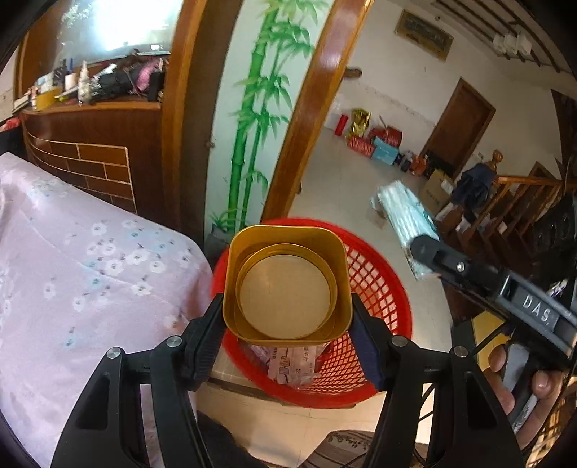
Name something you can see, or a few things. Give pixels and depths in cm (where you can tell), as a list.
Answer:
- pink floral cloth (72,259)
- pink printed packet (292,364): 22.4 cm
- red mesh basket (379,288)
- gold tin (287,283): 10.7 cm

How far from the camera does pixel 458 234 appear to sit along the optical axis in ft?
6.194

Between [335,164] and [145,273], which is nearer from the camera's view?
[145,273]

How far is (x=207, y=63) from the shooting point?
306 mm

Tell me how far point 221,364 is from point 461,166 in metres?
4.575

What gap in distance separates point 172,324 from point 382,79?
3.972 metres

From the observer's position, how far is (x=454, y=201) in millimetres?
1797

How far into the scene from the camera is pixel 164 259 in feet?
0.693

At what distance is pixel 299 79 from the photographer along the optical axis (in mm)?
365

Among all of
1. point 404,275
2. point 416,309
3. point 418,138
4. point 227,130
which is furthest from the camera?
point 418,138

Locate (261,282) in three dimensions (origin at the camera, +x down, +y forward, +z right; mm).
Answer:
(21, 107, -13)

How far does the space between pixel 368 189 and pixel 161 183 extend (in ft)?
7.202

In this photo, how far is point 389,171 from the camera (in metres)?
2.909

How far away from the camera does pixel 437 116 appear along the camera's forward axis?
2.702 metres

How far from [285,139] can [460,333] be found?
1.710 meters

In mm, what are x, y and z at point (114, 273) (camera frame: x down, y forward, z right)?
(35, 178, -181)

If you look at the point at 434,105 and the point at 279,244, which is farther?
the point at 434,105

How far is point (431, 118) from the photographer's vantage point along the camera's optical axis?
2.771 m
